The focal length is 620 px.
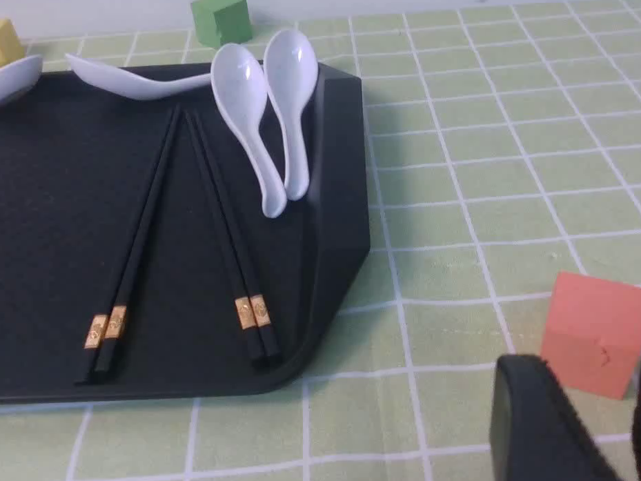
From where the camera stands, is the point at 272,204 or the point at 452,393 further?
the point at 272,204

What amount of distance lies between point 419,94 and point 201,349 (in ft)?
0.854

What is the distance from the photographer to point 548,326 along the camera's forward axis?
0.832 feet

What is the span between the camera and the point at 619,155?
1.256ft

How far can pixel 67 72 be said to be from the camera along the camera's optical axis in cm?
50.3

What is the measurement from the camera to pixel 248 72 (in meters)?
0.456

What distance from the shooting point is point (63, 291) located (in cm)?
33.9

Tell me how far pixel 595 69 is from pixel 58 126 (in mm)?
397

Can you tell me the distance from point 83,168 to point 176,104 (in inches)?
3.53

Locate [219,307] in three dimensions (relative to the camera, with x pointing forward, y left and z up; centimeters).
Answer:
(31.9, 5.1, -3.4)

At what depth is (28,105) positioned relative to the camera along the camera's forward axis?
49.6cm

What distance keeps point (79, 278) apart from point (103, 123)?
16.3 centimetres

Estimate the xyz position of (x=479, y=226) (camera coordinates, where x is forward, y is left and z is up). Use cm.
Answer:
(34.8, -8.9, 0.8)

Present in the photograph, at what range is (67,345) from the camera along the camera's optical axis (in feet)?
1.018

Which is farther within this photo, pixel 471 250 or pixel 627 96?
pixel 627 96

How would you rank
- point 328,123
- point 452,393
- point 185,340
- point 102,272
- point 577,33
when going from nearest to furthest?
1. point 452,393
2. point 185,340
3. point 102,272
4. point 328,123
5. point 577,33

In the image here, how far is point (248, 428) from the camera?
0.880 feet

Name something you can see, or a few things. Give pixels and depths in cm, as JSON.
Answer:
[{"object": "orange cube", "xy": [593, 330], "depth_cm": 24.7}]
